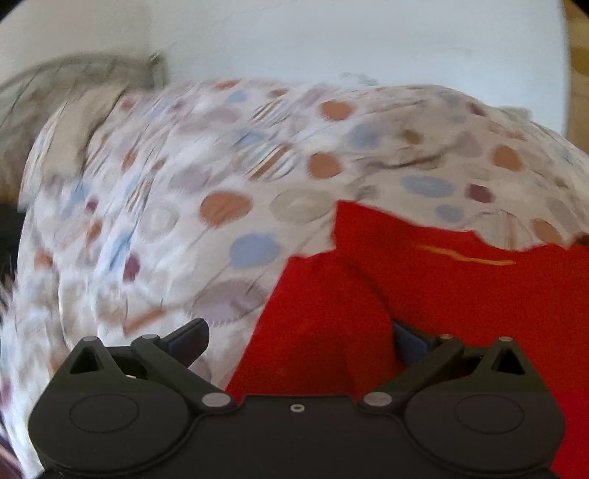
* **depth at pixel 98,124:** 50.1 centimeters.
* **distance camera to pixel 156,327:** 18.9 centimeters.
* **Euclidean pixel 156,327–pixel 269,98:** 48.4 centimeters.
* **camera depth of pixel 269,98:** 49.4 centimeters.
